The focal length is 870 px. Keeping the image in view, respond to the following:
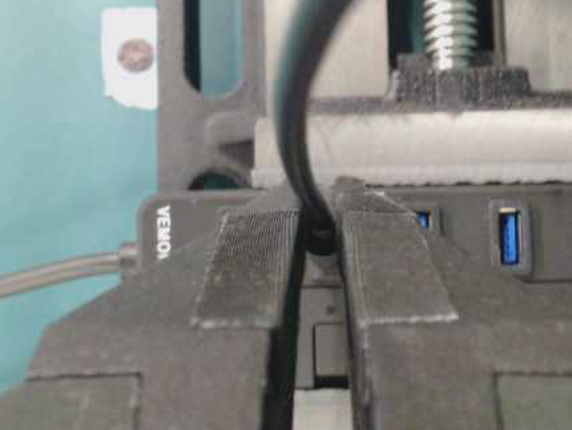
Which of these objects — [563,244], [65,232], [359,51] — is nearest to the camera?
[563,244]

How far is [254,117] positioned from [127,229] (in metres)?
0.052

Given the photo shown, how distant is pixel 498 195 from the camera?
7.75 inches

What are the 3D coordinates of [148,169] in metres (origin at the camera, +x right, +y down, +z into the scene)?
(-0.041, -0.013, 0.258)

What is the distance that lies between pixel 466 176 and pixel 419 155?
0.039 ft

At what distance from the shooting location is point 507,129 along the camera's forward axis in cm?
19.9

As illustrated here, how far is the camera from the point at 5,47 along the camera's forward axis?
0.864 ft

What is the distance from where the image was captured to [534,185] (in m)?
0.197

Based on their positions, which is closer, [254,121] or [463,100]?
[463,100]

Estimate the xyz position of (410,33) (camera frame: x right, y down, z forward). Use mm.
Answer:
(37, -53, 252)

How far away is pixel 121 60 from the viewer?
0.261m

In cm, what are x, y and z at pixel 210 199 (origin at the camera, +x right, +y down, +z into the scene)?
(-1.7, -0.4, 19.7)

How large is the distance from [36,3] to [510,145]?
0.496 feet

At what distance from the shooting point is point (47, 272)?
0.685ft

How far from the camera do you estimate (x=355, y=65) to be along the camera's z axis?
0.227 m

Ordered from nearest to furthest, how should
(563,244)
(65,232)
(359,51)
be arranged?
(563,244) < (359,51) < (65,232)

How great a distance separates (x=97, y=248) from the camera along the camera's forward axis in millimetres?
257

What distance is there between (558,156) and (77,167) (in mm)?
139

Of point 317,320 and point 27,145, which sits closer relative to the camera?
point 317,320

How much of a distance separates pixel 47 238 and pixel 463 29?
0.440 ft

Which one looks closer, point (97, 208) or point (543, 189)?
point (543, 189)

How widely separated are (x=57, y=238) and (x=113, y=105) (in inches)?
1.68

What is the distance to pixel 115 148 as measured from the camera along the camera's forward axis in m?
0.259
